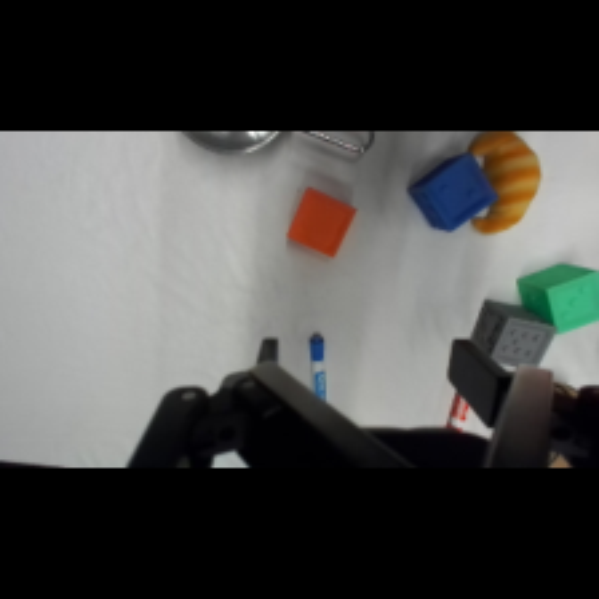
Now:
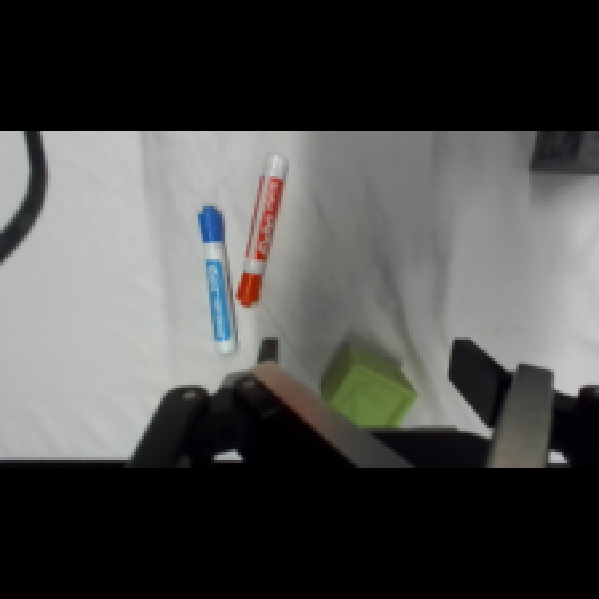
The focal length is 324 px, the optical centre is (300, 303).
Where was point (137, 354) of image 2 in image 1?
hidden
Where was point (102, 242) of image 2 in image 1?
[187, 343]
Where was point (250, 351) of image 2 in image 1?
hidden
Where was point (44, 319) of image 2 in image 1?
[138, 385]
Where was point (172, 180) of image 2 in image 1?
[240, 313]
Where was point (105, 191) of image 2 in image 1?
[194, 313]
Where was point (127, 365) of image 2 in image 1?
hidden
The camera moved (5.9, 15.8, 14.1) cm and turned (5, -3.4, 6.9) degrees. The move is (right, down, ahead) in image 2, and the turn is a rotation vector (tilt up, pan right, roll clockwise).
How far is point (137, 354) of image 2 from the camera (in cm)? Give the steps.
Match in image 1: hidden, so can't triangulate
Depth ≈ 29.8 cm
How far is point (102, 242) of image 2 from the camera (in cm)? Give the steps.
Match in image 1: (187, 343)
Lens distortion: small
Without the rotation = (187, 343) rotated by (-5, 3.4, -6.9) degrees = (214, 383)
Parallax in y = 383 - 242 = 141 px
Pixels from centre = 383 - 303 = 80 px
Depth = (focal length * move down - pixels from centre * move ahead) / parallax = (324 * 15.8 - 80 * 14.1) / 141 = (5119.2 - 1128) / 141 = 3991.2 / 141 = 28.3 cm
